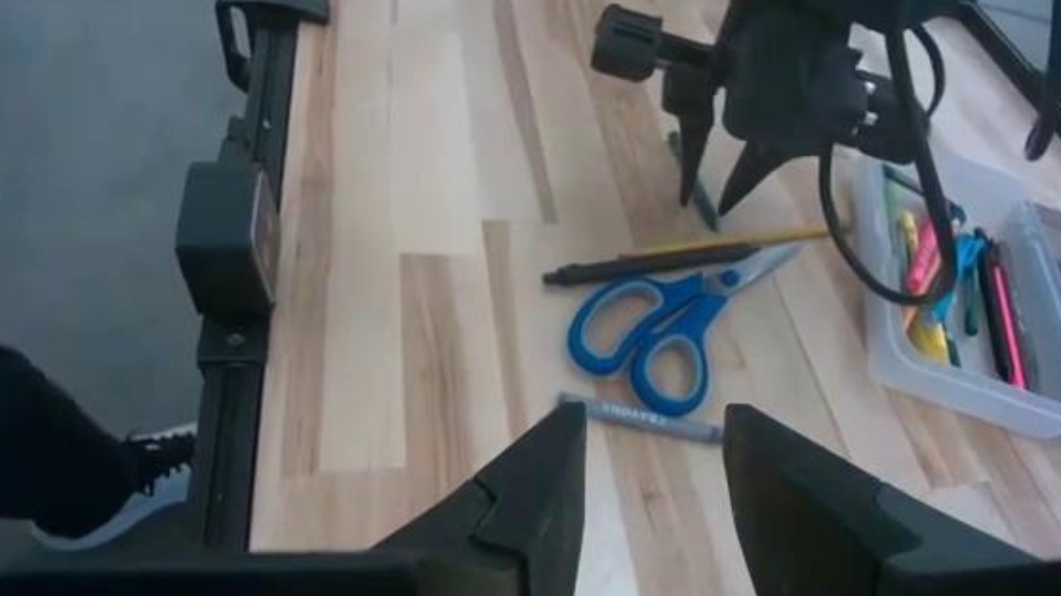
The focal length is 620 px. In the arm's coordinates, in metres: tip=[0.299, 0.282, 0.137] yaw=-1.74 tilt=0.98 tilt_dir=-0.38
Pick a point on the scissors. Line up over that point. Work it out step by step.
Scissors: at (692, 298)
Going straight down, the gripper lands at: (499, 586)
Offset right in the image ≈ 0.092 m
Offset up in the image ≈ 0.153 m
Image right, in the arm's axes = (cos(yaw), sin(yaw)) = (cos(-1.74), sin(-1.74)) = (-0.168, -0.986)
Image up, in the arm's axes = (-sin(yaw), cos(yaw)) = (0.986, -0.168)
Move = offset right · image right + offset up · image up = 0.092 · (-0.168, -0.986) + 0.153 · (0.986, -0.168) = (0.135, -0.116) m
New position = tip + move = (0.299, 0.282) + (0.135, -0.116) = (0.434, 0.166) m
Length of the move = √(0.135² + (-0.116)²) = 0.178 m
Lined up before the move (within 0.02 m)? 0.178 ≥ 0.02, so no
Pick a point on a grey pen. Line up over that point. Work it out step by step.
Grey pen: at (623, 414)
Going straight down, the gripper lands at: (499, 586)
Offset right in the image ≈ 0.051 m
Offset up in the image ≈ 0.079 m
Image right, in the arm's axes = (cos(yaw), sin(yaw)) = (cos(-1.74), sin(-1.74)) = (-0.168, -0.986)
Image up, in the arm's axes = (-sin(yaw), cos(yaw)) = (0.986, -0.168)
Move = offset right · image right + offset up · image up = 0.051 · (-0.168, -0.986) + 0.079 · (0.986, -0.168) = (0.069, -0.064) m
New position = tip + move = (0.299, 0.282) + (0.069, -0.064) = (0.368, 0.218) m
Length of the move = √(0.069² + (-0.064)²) = 0.094 m
Lined up before the move (within 0.02 m)? 0.094 ≥ 0.02, so no
